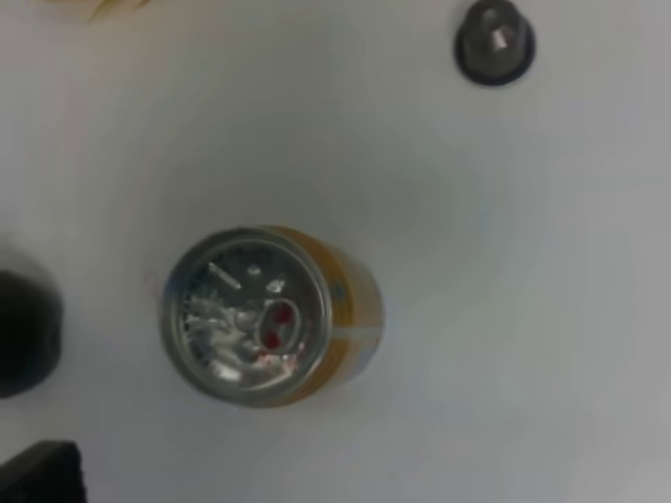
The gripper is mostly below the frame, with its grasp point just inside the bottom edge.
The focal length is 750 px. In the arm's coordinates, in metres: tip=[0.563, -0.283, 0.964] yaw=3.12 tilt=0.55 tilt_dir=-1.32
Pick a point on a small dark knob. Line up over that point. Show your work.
Small dark knob: pixel (495, 42)
Where the gripper would land: (465, 429)
Error right in the image ≈ 0.015 m
Error up in the image ≈ 0.162 m
Image right, in the arm's axes = (cos(yaw), sin(yaw)) = (cos(3.12), sin(3.12)) = (-1.000, 0.022)
Image up, in the arm's axes = (-sin(yaw), cos(yaw)) = (-0.022, -1.000)
Move = error right * image right + error up * image up = 0.015 * (-1.000, 0.022) + 0.162 * (-0.022, -1.000) = (-0.019, -0.162) m
New position = tip + move = (0.563, -0.283) + (-0.019, -0.162) = (0.544, -0.445) m
Length of the move = sqrt((-0.019)^2 + (-0.162)^2) = 0.163 m
Already lined up (within 0.02 m)? 0.163 >= 0.02, so no
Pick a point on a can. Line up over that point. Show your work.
Can: pixel (273, 314)
Where the gripper would land: (465, 429)
Error right in the image ≈ -0.058 m
Error up in the image ≈ 0.041 m
Image right, in the arm's axes = (cos(yaw), sin(yaw)) = (cos(3.12), sin(3.12)) = (-1.000, 0.022)
Image up, in the arm's axes = (-sin(yaw), cos(yaw)) = (-0.022, -1.000)
Move = error right * image right + error up * image up = -0.058 * (-1.000, 0.022) + 0.041 * (-0.022, -1.000) = (0.057, -0.042) m
New position = tip + move = (0.563, -0.283) + (0.057, -0.042) = (0.620, -0.325) m
Length of the move = sqrt(0.057^2 + (-0.042)^2) = 0.071 m
Already lined up (within 0.02 m)? 0.071 >= 0.02, so no
